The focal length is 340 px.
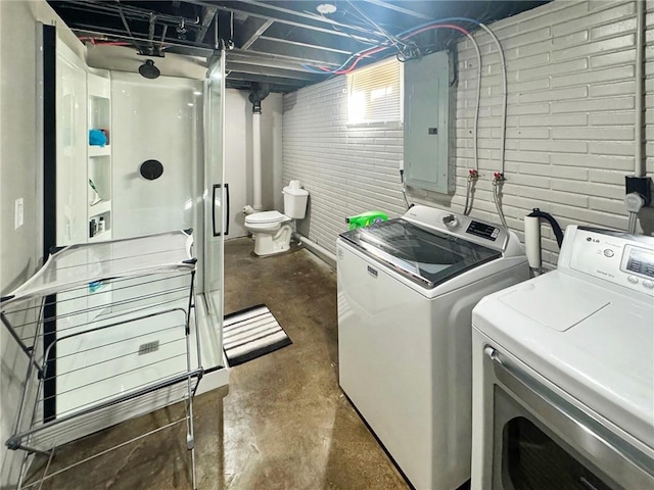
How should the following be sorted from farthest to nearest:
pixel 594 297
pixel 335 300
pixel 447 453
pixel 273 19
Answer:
pixel 335 300
pixel 273 19
pixel 447 453
pixel 594 297

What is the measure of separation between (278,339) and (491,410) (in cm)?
174

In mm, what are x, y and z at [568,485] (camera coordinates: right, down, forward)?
(668, 666, 937)

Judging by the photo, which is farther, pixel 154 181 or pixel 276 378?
pixel 154 181

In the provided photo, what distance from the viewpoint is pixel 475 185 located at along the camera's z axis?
2062 mm

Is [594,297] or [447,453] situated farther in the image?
[447,453]

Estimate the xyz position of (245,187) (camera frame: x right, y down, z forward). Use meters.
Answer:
(-1.19, -0.84, 4.95)

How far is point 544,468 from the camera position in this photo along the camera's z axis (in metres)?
1.01

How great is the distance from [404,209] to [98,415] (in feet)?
7.71

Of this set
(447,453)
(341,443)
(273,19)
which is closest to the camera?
(447,453)

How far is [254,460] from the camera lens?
159cm

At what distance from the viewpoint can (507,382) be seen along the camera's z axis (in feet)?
3.27

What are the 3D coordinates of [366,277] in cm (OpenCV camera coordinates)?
(19, 15, 160)

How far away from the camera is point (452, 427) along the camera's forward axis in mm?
1360

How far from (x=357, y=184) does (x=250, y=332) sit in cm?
172

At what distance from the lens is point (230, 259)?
4234 mm

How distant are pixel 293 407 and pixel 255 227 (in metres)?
2.60

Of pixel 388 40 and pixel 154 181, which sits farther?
pixel 154 181

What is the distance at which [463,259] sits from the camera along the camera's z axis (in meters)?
1.48

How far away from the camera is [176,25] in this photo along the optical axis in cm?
210

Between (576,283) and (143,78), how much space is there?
302cm

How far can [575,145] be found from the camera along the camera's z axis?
5.11ft

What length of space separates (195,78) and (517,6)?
2.27 m
